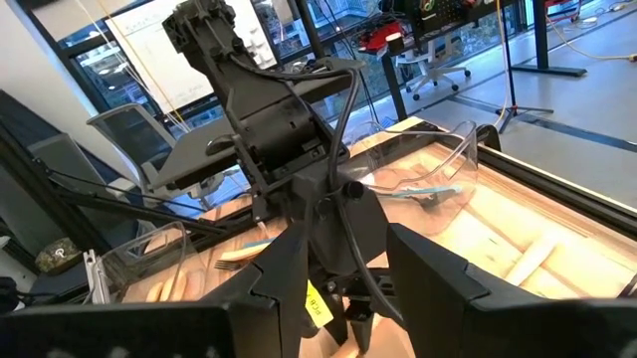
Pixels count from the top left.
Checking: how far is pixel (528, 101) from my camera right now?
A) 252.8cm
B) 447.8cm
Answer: A
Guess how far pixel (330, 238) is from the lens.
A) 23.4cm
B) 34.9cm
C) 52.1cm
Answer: A
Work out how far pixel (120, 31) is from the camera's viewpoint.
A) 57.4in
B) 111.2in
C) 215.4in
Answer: B
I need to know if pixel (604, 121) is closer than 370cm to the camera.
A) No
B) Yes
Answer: B
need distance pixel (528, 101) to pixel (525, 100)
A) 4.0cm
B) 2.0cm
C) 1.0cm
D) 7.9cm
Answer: A
